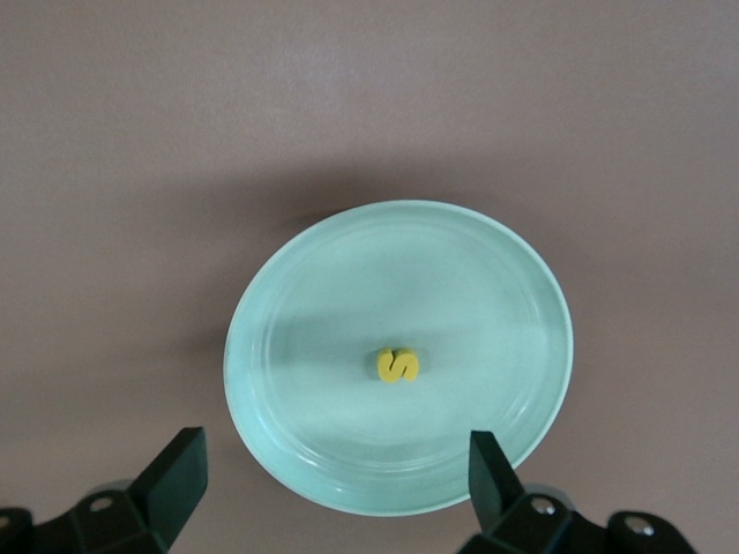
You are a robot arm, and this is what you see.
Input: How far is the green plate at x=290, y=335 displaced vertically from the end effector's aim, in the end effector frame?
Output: Nudge it 15 millimeters up.
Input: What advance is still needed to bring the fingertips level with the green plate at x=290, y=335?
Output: 100 millimeters from the fingertips.
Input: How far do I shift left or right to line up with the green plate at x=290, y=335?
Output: Approximately 36 millimeters left.
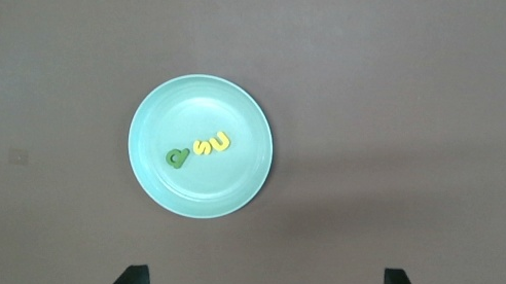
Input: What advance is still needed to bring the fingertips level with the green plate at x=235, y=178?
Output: 398 millimeters from the fingertips.
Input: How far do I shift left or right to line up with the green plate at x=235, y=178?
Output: Approximately 73 millimeters left.
